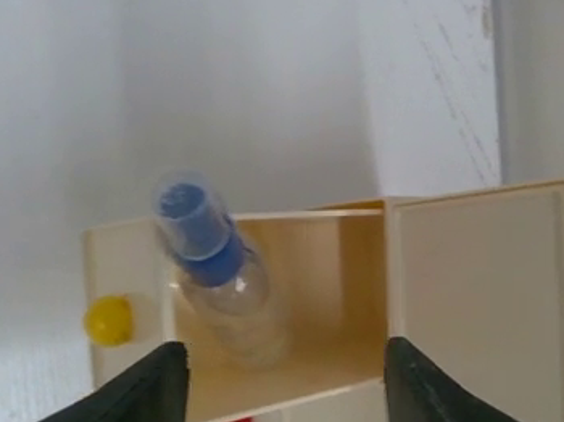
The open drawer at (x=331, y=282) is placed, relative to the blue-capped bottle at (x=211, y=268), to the right in this shot.
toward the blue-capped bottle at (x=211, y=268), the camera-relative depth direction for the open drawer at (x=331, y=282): closer
